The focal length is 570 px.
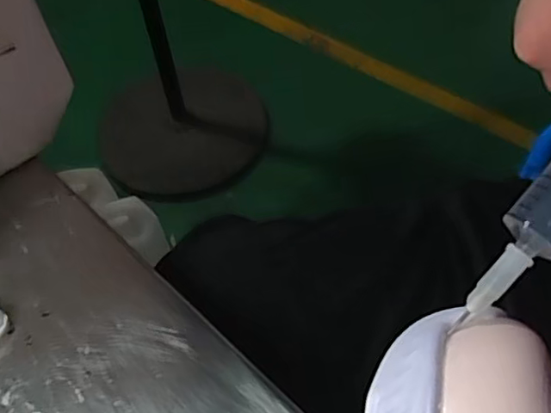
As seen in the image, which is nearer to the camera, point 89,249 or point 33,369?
point 33,369

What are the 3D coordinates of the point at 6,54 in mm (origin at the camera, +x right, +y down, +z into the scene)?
(-153, -87, 316)

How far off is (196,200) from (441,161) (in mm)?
557

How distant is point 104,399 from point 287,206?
3.389 feet

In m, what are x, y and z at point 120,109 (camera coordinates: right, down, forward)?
(-0.351, -0.219, 1.267)

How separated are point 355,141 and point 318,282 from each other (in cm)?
103.8

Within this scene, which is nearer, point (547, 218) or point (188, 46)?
point (547, 218)

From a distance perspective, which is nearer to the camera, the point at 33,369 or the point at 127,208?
the point at 33,369

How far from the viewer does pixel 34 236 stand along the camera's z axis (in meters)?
0.333

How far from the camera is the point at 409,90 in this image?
4.755 ft

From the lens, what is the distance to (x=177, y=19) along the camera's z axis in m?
1.613

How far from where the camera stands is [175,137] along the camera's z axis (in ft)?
4.265

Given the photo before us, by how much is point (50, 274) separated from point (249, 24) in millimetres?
1444

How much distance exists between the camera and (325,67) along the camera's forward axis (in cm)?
155.7

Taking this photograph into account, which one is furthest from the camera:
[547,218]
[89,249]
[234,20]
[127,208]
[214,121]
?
[234,20]

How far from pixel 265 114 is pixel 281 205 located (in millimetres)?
256

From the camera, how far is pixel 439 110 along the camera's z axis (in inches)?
54.69

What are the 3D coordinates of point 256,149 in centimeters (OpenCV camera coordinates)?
(-4.5, -13.7, 134.9)

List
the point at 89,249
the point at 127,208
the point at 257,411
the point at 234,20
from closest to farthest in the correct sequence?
1. the point at 257,411
2. the point at 89,249
3. the point at 127,208
4. the point at 234,20

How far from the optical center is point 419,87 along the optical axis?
4.707 ft

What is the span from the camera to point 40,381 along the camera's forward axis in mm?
279

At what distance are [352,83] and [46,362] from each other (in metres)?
1.324

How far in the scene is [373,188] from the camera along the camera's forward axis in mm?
1304
